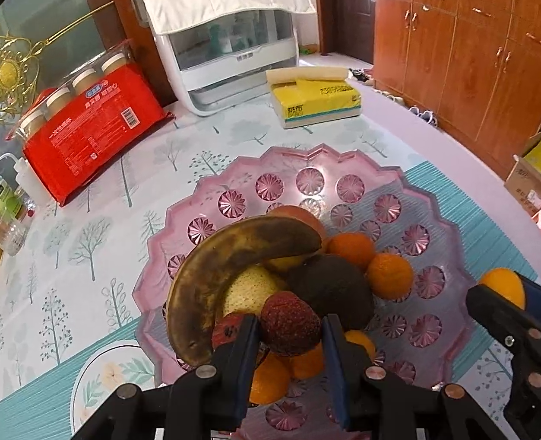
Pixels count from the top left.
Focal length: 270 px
is the point at (288, 187) nearer to camera compared to the point at (470, 110)
(Y/N) Y.
Give a pixel on a browned banana, and its distance along the optical axis in mm. (226, 274), 164 millimetres
Of the two, the point at (107, 242) and the yellow tissue pack, which is closest to the camera? point at (107, 242)
how about the point at (287, 243), is it farther than 82 millimetres from the camera
(Y/N) Y.
